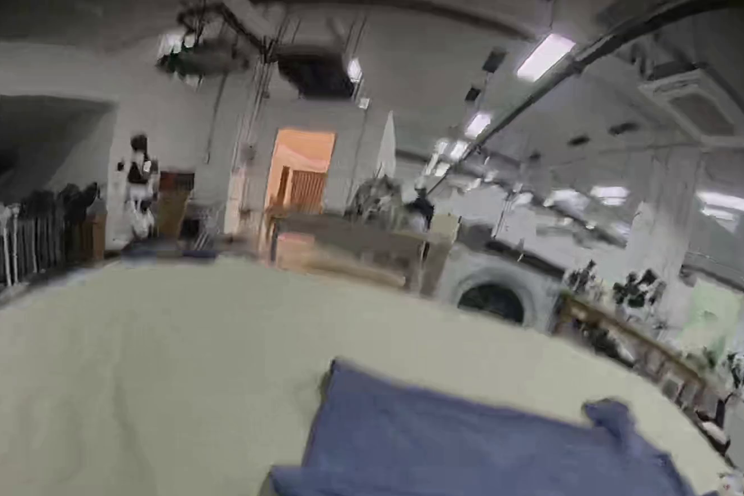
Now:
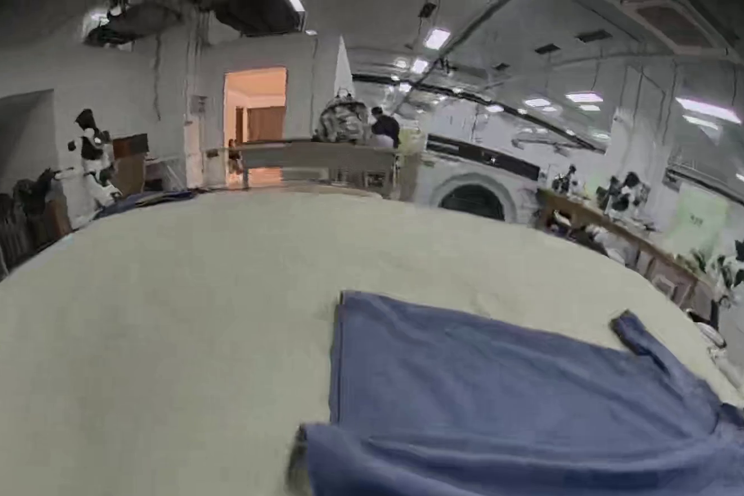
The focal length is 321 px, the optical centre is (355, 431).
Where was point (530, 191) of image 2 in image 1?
[552, 294]
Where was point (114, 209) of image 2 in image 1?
[137, 252]
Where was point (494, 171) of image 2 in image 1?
[519, 269]
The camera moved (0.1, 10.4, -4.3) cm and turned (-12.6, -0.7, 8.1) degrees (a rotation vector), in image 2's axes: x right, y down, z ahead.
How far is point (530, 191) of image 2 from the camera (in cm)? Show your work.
Same point in image 1: (552, 294)
Lens distortion: too large to triangulate
Estimated depth ≈ 111.0 cm
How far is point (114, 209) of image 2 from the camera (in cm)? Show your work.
Same point in image 1: (137, 252)
Lens distortion: too large to triangulate
Estimated depth ≈ 59.1 cm
